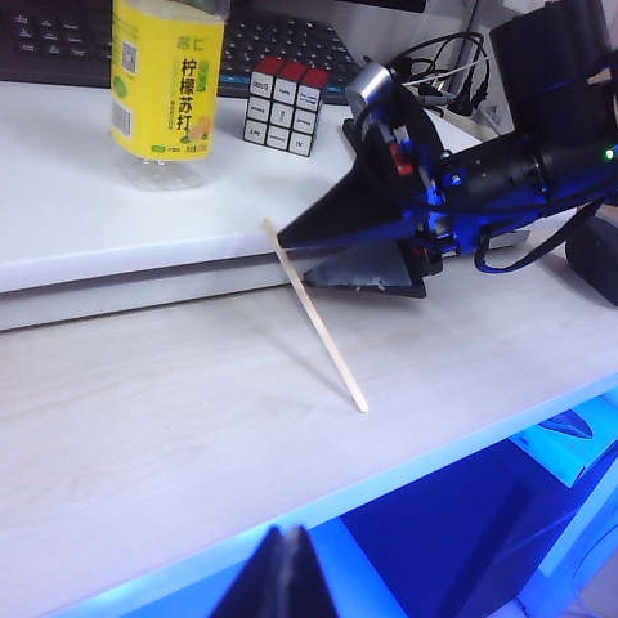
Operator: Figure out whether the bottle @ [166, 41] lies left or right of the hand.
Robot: left
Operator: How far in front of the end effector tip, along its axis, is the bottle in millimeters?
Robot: around 296 mm
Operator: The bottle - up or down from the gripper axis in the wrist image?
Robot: up
